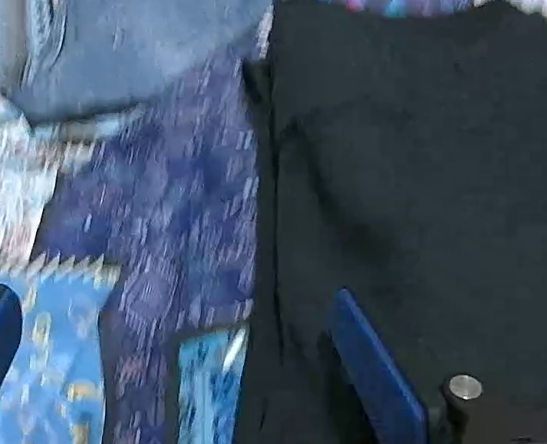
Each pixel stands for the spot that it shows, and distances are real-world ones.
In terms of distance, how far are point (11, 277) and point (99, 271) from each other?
61mm

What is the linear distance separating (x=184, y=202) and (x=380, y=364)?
17.1 cm

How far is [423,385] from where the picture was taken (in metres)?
0.082

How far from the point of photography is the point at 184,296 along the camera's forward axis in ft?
0.687

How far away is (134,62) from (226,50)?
0.085 metres

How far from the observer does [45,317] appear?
0.233 metres

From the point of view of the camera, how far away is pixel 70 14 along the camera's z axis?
38.0 centimetres

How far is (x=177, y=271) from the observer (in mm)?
219

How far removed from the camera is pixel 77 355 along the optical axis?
0.217m

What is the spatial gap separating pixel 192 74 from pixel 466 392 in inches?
11.50

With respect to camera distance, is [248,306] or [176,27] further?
[176,27]

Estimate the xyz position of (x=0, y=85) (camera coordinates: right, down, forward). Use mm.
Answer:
(-213, -106, 315)

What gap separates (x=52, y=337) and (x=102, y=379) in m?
0.041

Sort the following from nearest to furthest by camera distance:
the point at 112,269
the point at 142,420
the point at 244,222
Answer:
1. the point at 142,420
2. the point at 244,222
3. the point at 112,269

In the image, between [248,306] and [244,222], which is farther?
[244,222]

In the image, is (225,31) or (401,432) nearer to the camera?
(401,432)

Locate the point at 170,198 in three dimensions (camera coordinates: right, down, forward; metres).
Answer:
(-0.055, -0.012, 0.250)

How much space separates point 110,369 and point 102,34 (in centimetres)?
30.2

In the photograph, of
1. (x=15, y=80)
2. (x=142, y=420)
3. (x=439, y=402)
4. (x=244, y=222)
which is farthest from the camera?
(x=15, y=80)

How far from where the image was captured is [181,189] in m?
0.250

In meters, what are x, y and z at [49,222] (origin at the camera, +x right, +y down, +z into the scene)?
(-0.138, 0.003, 0.270)

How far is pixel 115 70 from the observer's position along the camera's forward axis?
0.356 meters

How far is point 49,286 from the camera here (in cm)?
24.4
